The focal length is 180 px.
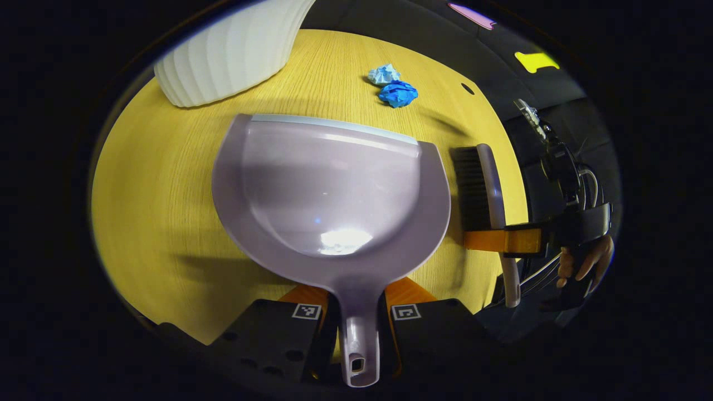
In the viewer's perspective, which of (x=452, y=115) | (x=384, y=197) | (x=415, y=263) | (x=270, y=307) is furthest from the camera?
(x=452, y=115)

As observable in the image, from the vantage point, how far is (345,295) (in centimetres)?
10.2

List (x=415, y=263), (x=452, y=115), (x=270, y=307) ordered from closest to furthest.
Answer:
(x=270, y=307)
(x=415, y=263)
(x=452, y=115)

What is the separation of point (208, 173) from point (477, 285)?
0.430m

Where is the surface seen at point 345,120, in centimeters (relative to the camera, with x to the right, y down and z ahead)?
(-1.3, -11.9, 20.2)

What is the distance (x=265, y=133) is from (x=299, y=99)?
0.274 ft

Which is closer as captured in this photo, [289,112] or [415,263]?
[415,263]

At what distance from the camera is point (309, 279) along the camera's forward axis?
107 millimetres

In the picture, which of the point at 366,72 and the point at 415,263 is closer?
the point at 415,263

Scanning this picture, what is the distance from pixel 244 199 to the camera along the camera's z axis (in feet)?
0.449

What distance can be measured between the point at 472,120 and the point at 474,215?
28.0 centimetres

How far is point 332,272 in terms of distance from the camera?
0.121 meters

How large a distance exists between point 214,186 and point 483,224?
310mm

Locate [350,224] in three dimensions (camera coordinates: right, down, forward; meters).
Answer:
(-0.005, 0.021, 0.165)

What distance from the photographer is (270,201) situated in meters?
0.149

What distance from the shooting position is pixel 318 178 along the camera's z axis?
0.165 meters

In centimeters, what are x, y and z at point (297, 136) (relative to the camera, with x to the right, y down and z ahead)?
(-5.8, -7.6, 16.0)

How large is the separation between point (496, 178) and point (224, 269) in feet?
1.117

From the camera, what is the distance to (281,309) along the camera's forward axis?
71mm

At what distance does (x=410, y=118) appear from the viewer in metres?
0.241

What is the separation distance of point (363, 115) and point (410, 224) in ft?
0.560

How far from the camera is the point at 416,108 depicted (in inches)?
9.94
